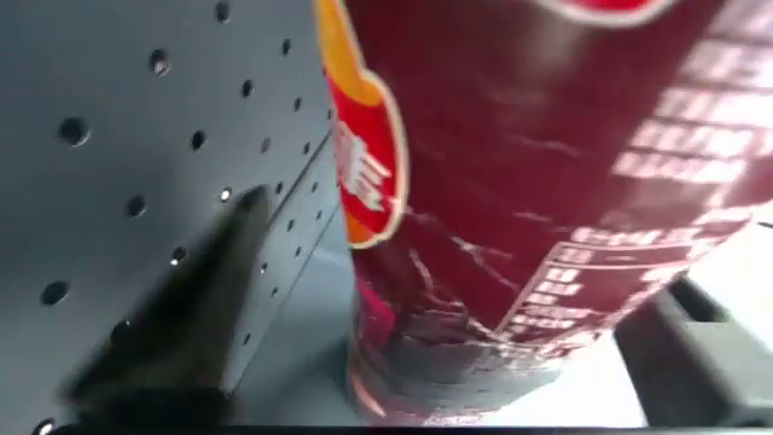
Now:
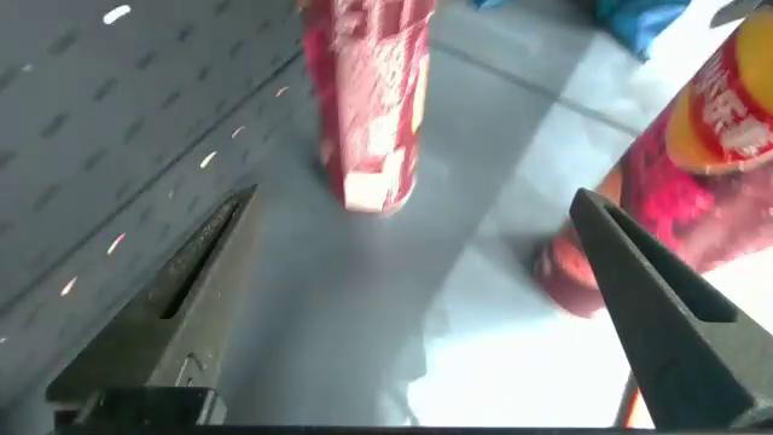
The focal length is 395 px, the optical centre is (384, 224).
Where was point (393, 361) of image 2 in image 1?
out of view
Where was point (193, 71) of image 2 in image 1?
[64, 329]
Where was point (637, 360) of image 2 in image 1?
on the gripper
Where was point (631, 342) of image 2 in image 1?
on the gripper
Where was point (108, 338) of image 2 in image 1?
on the gripper
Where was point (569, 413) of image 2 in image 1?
out of view
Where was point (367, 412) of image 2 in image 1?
out of view
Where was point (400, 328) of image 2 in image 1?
out of view
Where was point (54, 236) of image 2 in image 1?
out of view
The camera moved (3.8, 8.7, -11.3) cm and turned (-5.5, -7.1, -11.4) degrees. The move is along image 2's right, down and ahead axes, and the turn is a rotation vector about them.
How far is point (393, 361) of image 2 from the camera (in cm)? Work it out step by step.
Same point in image 1: out of view, so can't triangulate
Estimated depth ≈ 23.1 cm
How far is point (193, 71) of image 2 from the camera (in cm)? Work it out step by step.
Same point in image 1: (64, 329)
Lens distortion: small
Without the rotation = (64, 329) rotated by (5.5, 7.1, 11.4) degrees = (132, 228)
Parallax in y = 228 - 71 = 157 px
Pixels from centre = 228 - 224 = 4 px
Depth = (focal length * move down - pixels from centre * move ahead) / parallax = (395 * 8.7 - 4 * (-11.3)) / 157 = (3436.5 - (-45.2)) / 157 = 3481.7 / 157 = 22.2 cm
